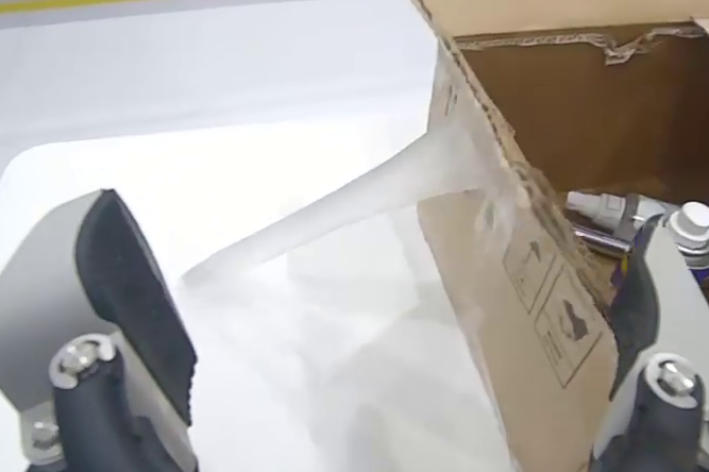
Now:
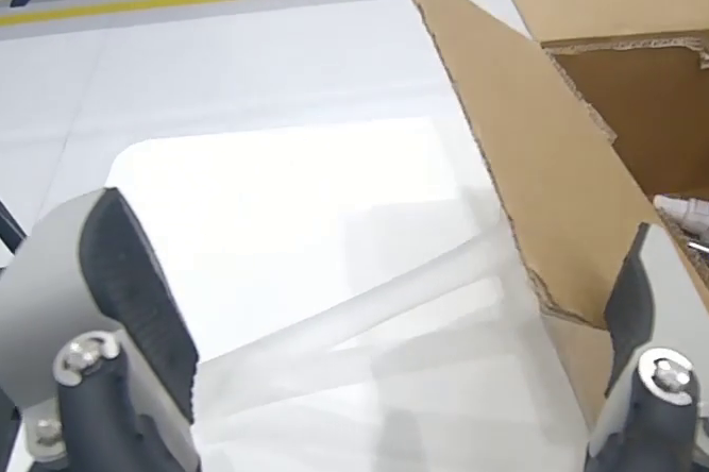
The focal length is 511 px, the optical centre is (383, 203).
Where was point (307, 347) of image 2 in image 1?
[217, 357]
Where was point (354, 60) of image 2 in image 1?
[291, 60]
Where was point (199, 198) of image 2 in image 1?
hidden
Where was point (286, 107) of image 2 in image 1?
[221, 109]
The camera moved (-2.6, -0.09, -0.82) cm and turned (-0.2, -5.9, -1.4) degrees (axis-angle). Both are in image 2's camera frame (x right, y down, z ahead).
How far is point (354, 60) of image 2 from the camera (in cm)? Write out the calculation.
Same point in image 1: (291, 60)
Lens distortion: small
Corrected for the turn = (291, 60) rotated by (0.2, 5.9, 1.4) degrees = (348, 58)
Disparity in x = 348 − 354 = -6 px, too small to triangulate
Depth ≈ 184.8 cm
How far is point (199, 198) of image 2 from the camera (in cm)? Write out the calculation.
Same point in image 1: hidden, so can't triangulate
Depth ≈ 46.2 cm
